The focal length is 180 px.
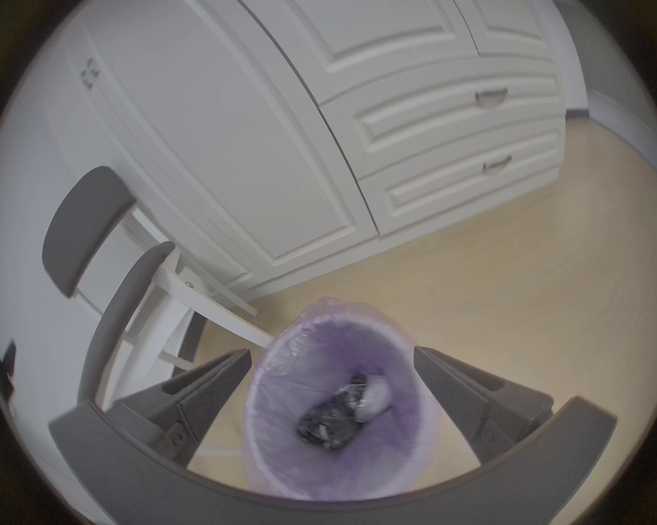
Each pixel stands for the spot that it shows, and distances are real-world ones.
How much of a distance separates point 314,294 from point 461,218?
1.755ft

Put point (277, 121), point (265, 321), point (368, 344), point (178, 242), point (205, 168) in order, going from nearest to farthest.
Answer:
point (368, 344), point (277, 121), point (205, 168), point (178, 242), point (265, 321)

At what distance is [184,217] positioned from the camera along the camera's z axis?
42.7 cm

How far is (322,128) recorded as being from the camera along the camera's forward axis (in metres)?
0.303

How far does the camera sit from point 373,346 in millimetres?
200

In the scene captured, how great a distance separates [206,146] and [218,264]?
0.401 metres

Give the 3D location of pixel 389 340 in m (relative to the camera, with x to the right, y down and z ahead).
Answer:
(0.063, 0.079, 0.167)

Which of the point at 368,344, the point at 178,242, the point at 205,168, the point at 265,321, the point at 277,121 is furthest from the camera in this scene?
the point at 265,321

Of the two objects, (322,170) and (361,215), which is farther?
(361,215)

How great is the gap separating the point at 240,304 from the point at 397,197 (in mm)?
653

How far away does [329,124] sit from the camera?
0.298 meters

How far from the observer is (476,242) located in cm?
39.9

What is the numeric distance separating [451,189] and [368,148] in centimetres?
24.9

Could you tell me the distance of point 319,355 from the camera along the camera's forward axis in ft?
0.780

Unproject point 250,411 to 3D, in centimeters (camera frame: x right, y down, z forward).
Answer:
(-10.1, 19.2, 17.6)

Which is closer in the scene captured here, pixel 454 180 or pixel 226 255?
pixel 454 180

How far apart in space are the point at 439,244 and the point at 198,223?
2.335 ft

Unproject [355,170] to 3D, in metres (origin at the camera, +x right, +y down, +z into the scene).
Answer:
(0.060, -0.208, 0.367)

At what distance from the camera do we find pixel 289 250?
0.540 metres

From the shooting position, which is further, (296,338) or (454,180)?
(454,180)

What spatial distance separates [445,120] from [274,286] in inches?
28.73

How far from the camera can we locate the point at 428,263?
0.449 m

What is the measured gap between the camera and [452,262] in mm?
410
